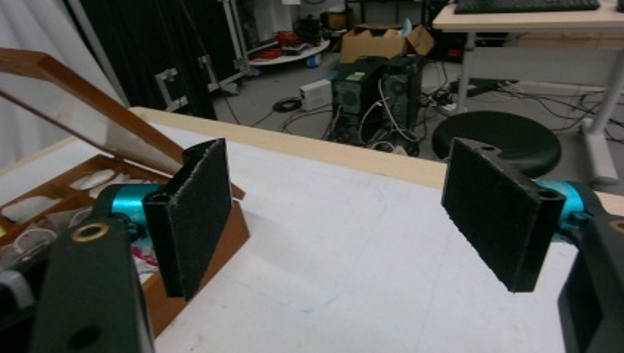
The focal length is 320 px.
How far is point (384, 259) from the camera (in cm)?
30.4
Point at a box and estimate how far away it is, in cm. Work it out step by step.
Position in the image: (371, 40)
Opposite edges: (342, 45), (429, 36)
Apparent size = sqrt((429 - 342)^2 + (45 - 36)^2) = 87 px
Physical size ≈ 68.4 cm
Distance from the camera = focal length * physical size / apparent size = 320 * 68.4 / 87 = 251.6 cm
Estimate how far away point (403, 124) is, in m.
1.727
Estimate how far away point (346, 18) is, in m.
3.041
